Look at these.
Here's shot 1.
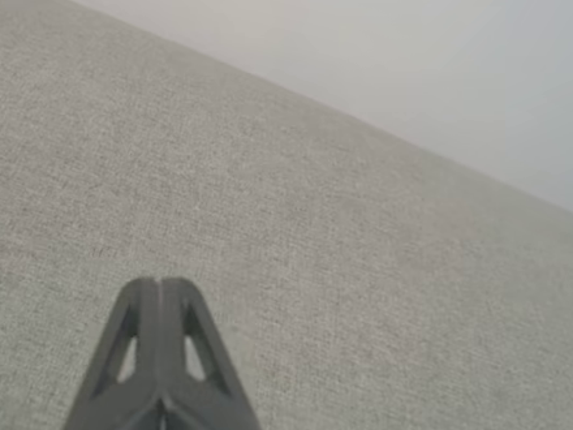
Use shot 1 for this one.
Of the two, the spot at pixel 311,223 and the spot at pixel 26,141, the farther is the spot at pixel 311,223.
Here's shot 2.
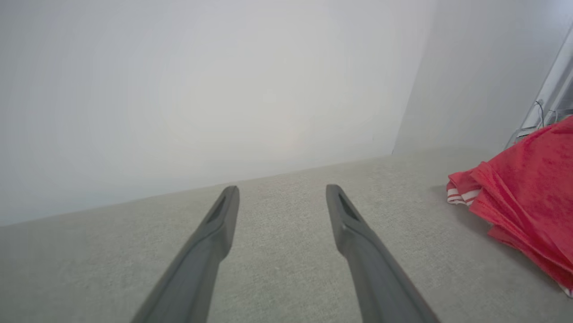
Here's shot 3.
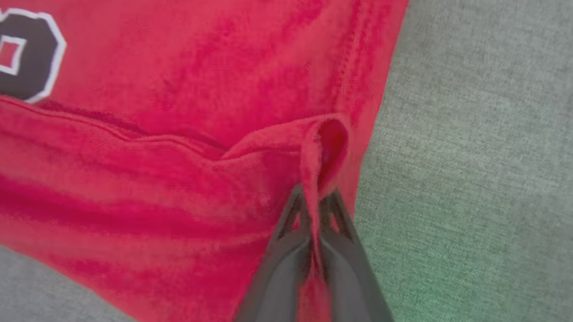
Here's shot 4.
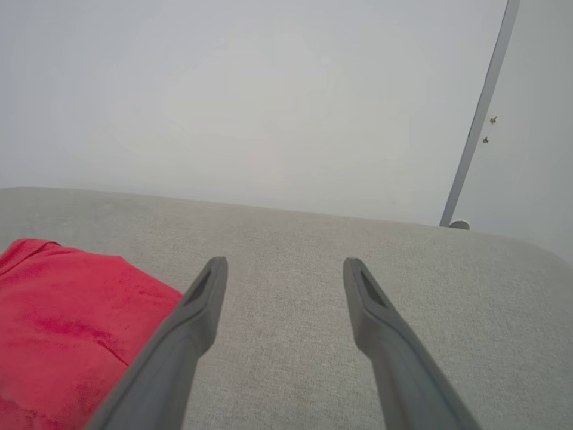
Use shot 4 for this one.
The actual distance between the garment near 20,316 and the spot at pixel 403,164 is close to 59 centimeters.
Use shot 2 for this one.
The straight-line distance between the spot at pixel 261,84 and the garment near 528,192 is 45 centimeters.
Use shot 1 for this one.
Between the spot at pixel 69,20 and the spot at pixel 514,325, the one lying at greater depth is the spot at pixel 69,20.
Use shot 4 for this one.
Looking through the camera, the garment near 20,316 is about 22 centimeters away.
